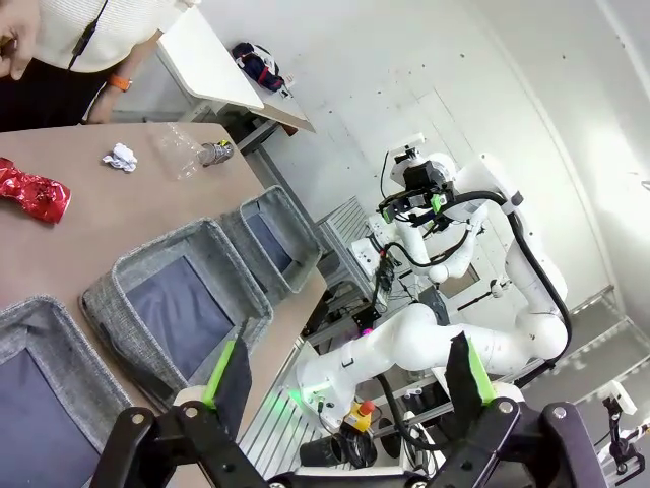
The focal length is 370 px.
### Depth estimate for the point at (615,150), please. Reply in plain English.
From where the picture was taken, the point at (615,150) is about 6.6ft away.

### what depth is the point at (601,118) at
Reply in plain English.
From the viewpoint of this photo, the point at (601,118) is 6.5ft away.

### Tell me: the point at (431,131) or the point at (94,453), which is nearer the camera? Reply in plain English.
Of the point at (431,131) and the point at (94,453), the lower depth value goes to the point at (94,453).

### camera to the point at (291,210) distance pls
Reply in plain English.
The camera sees the point at (291,210) at a depth of 3.2ft.

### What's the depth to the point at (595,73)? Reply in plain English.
Relative to the camera, the point at (595,73) sits at a depth of 5.7ft.

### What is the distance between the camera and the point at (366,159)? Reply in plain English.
The distance between the camera and the point at (366,159) comes out to 11.8ft.

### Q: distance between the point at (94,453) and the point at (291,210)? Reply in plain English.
A straight line from the point at (94,453) to the point at (291,210) would be 2.5ft long.

